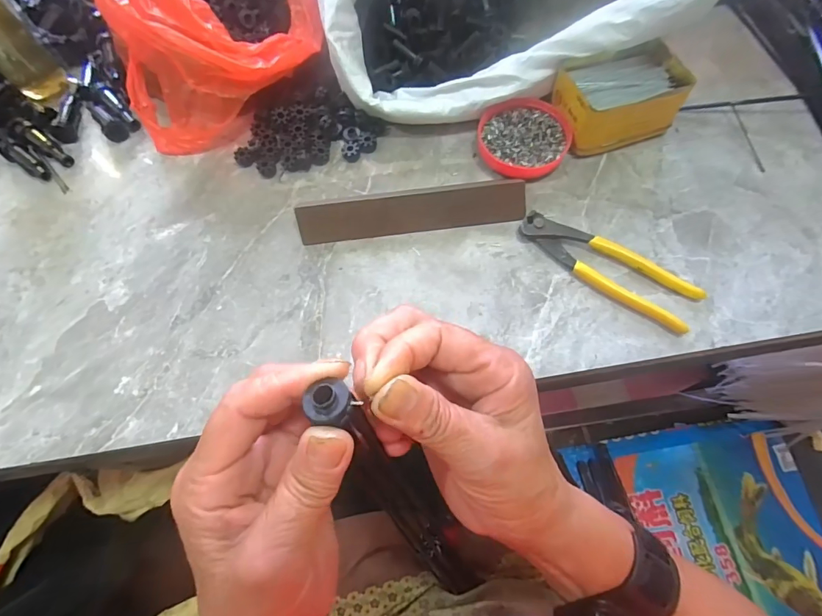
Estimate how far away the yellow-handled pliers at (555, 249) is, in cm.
38.9
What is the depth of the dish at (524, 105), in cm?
44.2
